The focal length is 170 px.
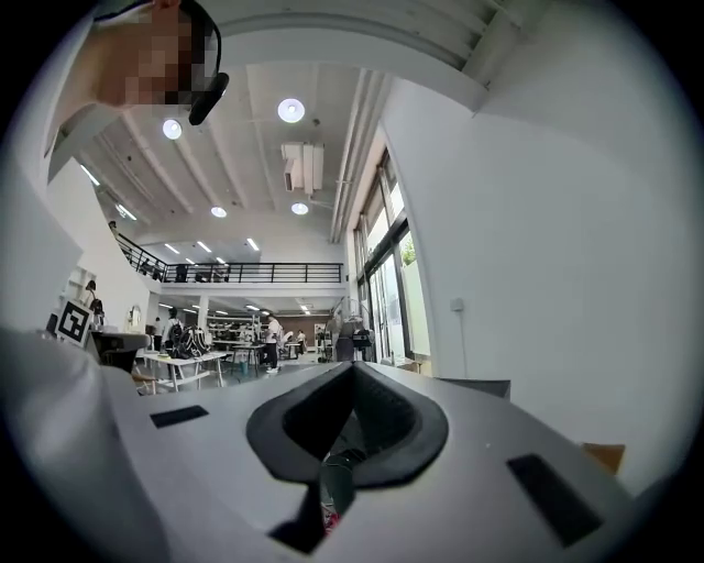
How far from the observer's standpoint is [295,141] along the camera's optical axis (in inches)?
140.43

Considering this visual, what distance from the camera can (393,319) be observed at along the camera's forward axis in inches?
112.79

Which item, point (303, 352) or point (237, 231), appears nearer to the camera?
point (237, 231)

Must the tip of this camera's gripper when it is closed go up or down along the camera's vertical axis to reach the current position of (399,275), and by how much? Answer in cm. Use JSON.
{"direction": "up", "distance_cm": 11.6}

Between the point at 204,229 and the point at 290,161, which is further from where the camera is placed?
the point at 204,229

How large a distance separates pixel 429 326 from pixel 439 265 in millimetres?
538

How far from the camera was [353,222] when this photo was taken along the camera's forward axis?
219.44 inches

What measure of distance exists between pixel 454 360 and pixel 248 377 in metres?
4.46

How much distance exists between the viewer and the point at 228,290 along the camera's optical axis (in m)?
5.46

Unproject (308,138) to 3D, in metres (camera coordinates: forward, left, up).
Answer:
(3.466, 1.171, 3.692)

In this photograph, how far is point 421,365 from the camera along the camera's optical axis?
6.430 feet

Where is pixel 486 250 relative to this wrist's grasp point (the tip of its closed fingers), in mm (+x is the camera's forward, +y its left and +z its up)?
(735, -818, 231)

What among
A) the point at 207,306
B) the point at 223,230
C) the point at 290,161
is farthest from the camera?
the point at 223,230

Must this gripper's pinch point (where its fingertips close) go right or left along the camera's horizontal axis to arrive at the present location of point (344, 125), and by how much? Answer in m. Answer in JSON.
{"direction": "left", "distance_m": 0.195}

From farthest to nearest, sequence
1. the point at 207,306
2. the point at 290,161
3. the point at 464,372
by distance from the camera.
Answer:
the point at 207,306, the point at 290,161, the point at 464,372

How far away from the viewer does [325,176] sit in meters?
4.59

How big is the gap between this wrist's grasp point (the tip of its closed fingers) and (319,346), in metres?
7.98

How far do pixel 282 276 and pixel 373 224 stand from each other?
4.04 m

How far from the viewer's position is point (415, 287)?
226.6 centimetres

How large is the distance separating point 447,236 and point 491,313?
0.67 metres

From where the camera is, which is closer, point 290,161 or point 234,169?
point 290,161

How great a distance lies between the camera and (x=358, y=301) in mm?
5152

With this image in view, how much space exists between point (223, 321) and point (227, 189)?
5.23 m

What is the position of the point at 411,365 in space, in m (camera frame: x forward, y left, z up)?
(1.761, -0.687, -1.016)

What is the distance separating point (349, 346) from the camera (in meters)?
4.20

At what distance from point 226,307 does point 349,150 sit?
7.44 meters

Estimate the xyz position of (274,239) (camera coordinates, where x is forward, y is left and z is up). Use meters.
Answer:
(6.405, 3.284, 1.674)
